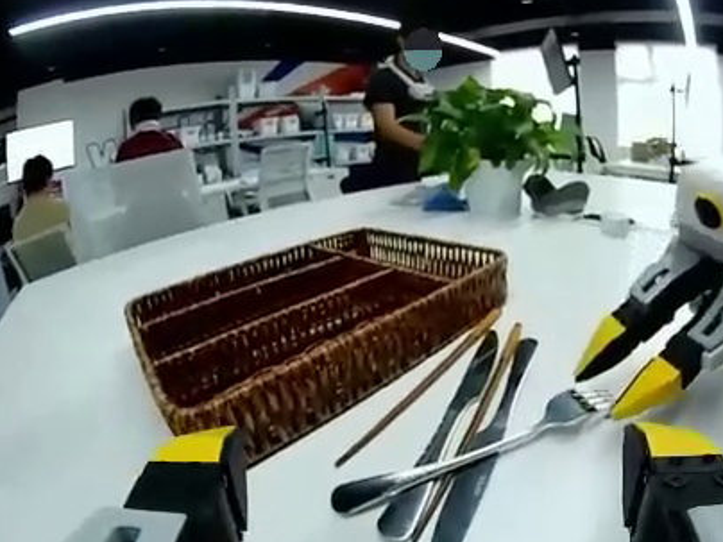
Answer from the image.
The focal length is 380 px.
Measured from the camera, the spot at pixel (485, 25) is 4135 mm away.
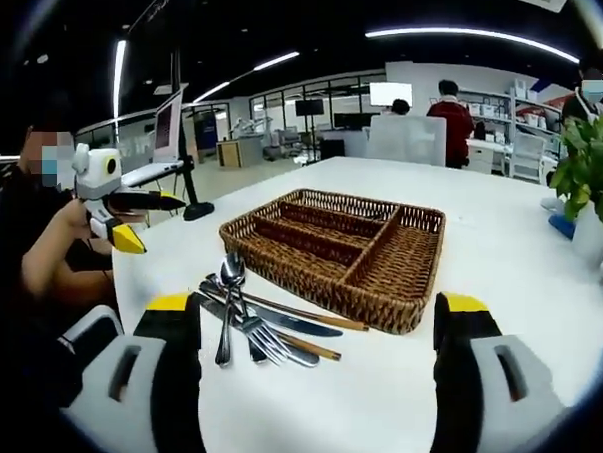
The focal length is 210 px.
Measured from the camera, the spot at pixel (440, 318) is 79 mm away.
